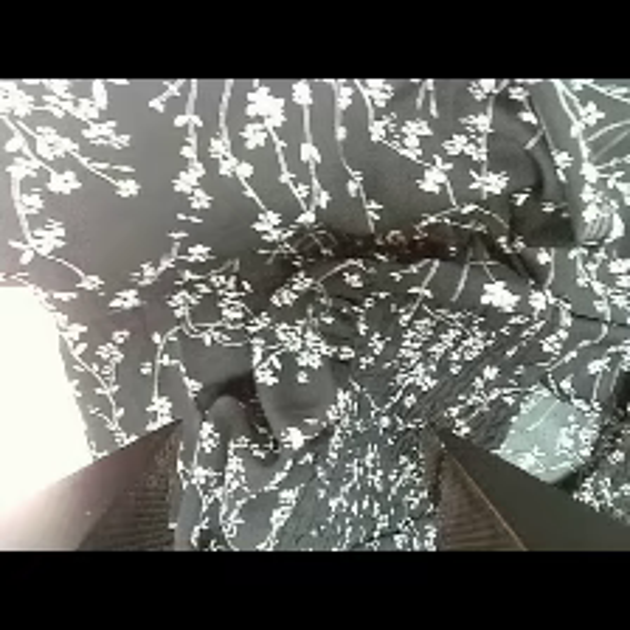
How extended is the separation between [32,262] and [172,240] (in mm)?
51

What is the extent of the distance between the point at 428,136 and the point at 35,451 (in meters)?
0.199

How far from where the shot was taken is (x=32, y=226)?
0.789ft

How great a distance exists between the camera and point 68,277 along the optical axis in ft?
0.825

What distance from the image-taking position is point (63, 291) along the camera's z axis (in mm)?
253

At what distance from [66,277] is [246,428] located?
0.097m

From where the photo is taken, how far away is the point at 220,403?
28.6cm

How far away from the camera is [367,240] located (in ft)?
0.894

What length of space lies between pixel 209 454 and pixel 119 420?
0.041 meters

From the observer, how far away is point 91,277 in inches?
10.00

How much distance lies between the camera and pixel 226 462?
0.957 feet

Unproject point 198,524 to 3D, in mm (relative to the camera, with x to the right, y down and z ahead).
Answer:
(-43, 89, 301)

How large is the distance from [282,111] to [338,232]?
0.170ft

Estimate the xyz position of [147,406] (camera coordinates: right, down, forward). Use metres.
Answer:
(-0.061, 0.033, 0.281)

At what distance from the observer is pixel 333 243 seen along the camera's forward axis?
27.2 centimetres

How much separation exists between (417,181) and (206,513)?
0.168 metres

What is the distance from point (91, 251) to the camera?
0.250 metres

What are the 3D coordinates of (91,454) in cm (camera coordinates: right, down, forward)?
(-8.5, 5.4, 28.3)
